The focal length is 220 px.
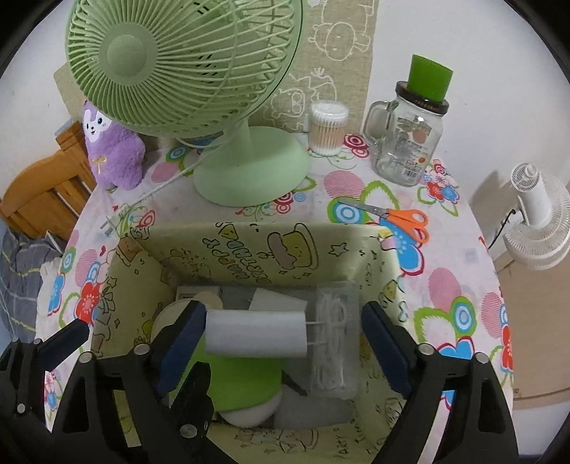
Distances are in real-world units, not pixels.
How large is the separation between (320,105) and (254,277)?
25.6 centimetres

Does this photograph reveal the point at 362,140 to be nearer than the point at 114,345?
No

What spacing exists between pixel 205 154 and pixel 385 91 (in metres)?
0.32

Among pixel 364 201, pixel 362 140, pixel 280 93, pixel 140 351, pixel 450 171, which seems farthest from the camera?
pixel 450 171

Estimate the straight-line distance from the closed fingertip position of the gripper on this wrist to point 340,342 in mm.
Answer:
52

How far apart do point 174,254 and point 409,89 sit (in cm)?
29.8

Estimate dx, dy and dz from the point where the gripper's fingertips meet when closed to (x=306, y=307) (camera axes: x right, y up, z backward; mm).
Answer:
(17, -13, -37)

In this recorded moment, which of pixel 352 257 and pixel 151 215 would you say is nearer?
pixel 352 257

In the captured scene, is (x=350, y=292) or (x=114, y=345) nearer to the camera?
(x=114, y=345)

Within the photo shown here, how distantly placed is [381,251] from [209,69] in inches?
6.20

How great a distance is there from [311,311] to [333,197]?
159 millimetres

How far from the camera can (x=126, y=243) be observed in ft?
0.44

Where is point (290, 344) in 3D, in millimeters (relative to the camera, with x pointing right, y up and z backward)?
(4, -52, -107)

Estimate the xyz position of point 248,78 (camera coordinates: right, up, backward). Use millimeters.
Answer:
(-23, 110, -114)

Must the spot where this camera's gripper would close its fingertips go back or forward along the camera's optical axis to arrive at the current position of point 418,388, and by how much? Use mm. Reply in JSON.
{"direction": "back", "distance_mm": 78}

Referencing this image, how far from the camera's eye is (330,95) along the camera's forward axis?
298 mm

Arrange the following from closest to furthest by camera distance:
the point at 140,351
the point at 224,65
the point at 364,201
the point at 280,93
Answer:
the point at 140,351
the point at 224,65
the point at 364,201
the point at 280,93

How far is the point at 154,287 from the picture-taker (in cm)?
16.4

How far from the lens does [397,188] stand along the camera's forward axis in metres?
0.28

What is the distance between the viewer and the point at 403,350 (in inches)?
2.80

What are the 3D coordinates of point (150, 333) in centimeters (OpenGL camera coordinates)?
(-11.2, -7.5, -15.0)

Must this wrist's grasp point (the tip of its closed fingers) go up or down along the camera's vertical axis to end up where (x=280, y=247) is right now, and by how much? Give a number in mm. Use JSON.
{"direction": "up", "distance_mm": 35}

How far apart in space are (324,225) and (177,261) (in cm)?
12.0

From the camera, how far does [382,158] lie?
266 mm

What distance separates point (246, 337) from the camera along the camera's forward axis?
107 millimetres

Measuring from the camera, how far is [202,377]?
90mm

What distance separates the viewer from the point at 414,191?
275 mm
